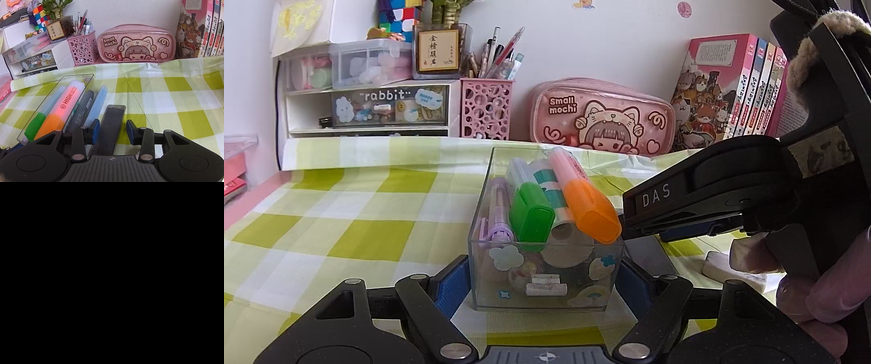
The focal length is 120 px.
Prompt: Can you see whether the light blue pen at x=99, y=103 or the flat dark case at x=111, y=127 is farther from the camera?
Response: Between the flat dark case at x=111, y=127 and the light blue pen at x=99, y=103, the one that lies farther from the camera is the light blue pen.

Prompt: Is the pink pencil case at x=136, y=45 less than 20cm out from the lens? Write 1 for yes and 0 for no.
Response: 0

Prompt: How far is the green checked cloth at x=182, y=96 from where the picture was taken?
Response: The green checked cloth at x=182, y=96 sits 19.7cm from the camera.

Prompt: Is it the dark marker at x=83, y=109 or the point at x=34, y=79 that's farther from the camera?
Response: For the dark marker at x=83, y=109 versus the point at x=34, y=79, the deeper object is the point at x=34, y=79.

